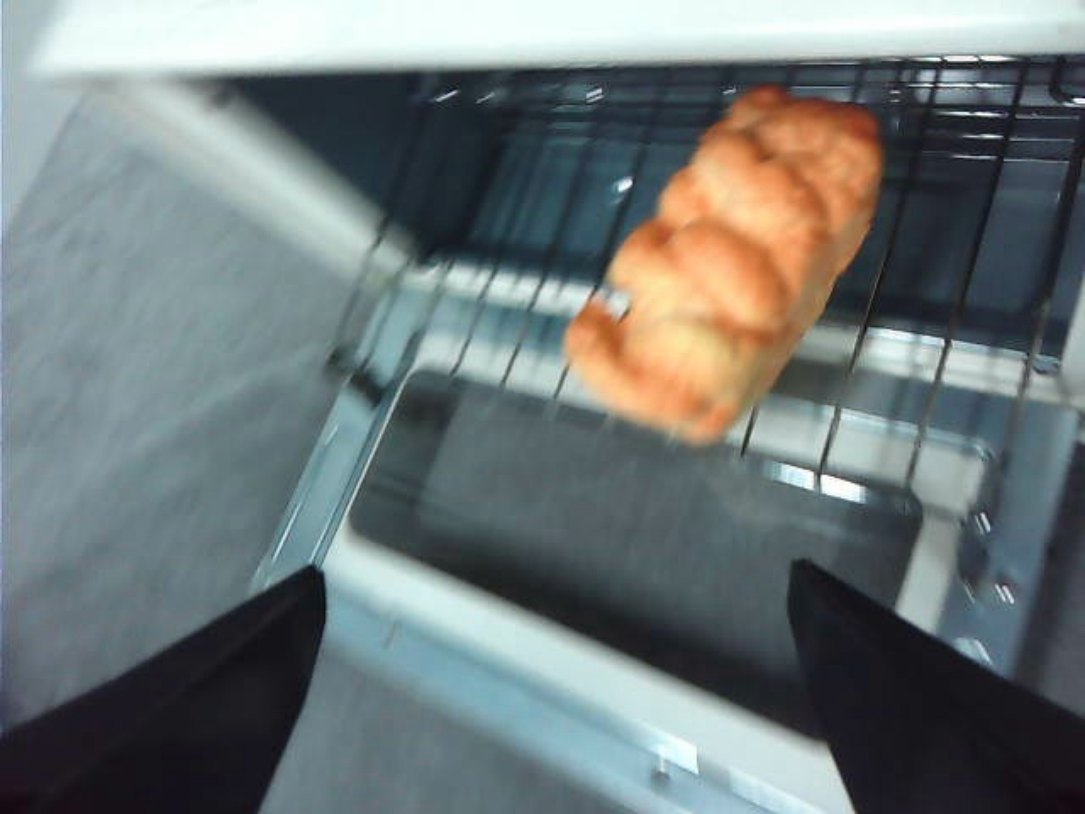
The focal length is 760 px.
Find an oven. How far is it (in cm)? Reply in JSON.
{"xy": [567, 575], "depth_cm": 32.6}
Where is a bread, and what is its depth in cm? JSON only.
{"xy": [751, 236], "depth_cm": 20.7}
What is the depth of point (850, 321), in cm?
25.9
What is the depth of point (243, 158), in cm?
28.1
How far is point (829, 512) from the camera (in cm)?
28.8
